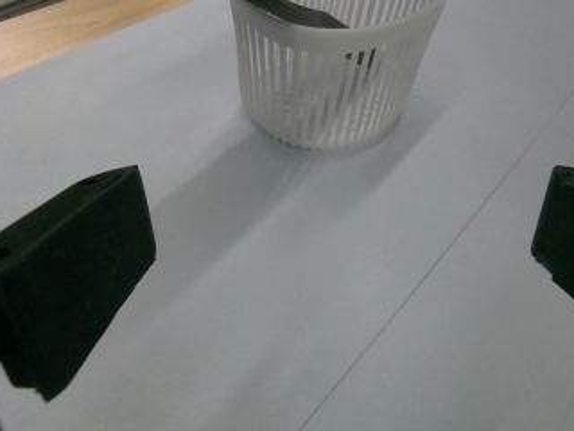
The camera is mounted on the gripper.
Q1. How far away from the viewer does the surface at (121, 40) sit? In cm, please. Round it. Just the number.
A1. 32

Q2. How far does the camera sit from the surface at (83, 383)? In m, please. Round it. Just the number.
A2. 0.18

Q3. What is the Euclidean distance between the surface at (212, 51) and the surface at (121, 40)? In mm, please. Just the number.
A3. 72

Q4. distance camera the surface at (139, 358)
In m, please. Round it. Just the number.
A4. 0.19

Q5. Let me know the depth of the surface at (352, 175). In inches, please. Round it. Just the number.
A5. 10

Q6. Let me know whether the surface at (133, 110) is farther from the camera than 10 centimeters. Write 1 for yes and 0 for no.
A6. 1

